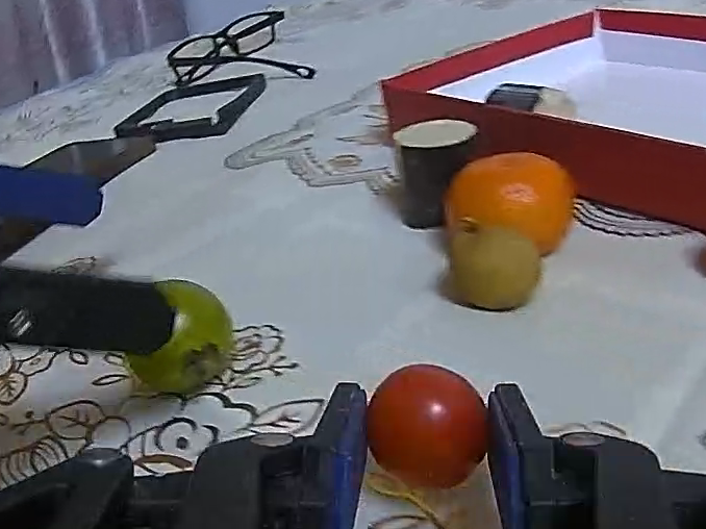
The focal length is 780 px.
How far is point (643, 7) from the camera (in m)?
0.637
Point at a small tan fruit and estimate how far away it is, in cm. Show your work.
Position in the image: (495, 262)
Edges: (448, 259), (539, 277)
Apparent size = sqrt((539 - 448)**2 + (277 - 259)**2) = 93 px
Actual size ~ 2.9 cm
Distance = focal length * actual size / apparent size = 780 * 2.9 / 93 = 24.3 cm
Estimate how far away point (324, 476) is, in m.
0.098
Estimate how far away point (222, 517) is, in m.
0.076
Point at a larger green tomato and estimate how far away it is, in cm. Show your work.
Position in the image: (200, 348)
Edges: (164, 393), (208, 290)
Apparent size = sqrt((208 - 164)**2 + (393 - 290)**2) = 112 px
Actual size ~ 3.3 cm
Distance = focal length * actual size / apparent size = 780 * 3.3 / 112 = 23.0 cm
